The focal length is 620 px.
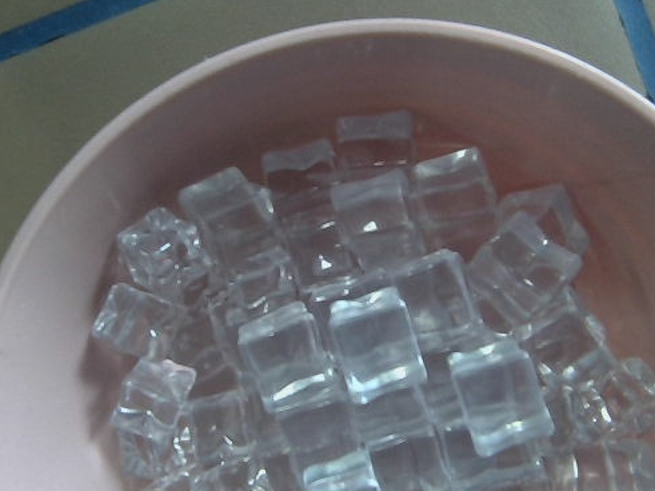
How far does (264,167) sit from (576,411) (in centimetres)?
12.2

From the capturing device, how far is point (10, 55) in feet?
0.798

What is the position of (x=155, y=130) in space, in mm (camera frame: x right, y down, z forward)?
(-42, -28, 151)

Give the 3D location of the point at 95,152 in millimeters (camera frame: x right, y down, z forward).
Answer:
(-54, -21, 143)

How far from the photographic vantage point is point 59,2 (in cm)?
24.3

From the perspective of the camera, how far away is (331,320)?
7.29 inches

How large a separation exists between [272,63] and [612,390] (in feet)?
0.462

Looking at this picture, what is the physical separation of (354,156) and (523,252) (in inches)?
2.29

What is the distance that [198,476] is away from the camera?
191mm

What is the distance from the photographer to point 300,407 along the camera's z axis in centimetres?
18.5

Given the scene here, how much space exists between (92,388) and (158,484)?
3.7 centimetres

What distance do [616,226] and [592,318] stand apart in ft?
0.098

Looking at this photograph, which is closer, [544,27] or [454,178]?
[454,178]

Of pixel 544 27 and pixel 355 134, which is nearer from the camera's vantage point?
pixel 355 134

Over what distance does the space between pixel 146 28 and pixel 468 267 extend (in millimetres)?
156

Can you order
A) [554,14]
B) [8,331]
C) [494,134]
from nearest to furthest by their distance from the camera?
[8,331], [494,134], [554,14]

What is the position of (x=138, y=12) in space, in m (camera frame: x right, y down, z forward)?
(-0.074, -0.091, 0.242)

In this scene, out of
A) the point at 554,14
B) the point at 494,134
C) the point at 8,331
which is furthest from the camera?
the point at 554,14

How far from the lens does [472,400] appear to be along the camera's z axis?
18.3 cm

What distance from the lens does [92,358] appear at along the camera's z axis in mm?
187

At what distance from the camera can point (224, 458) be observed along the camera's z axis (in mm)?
190

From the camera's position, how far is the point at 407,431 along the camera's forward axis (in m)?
0.183

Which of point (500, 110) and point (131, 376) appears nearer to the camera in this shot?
point (500, 110)
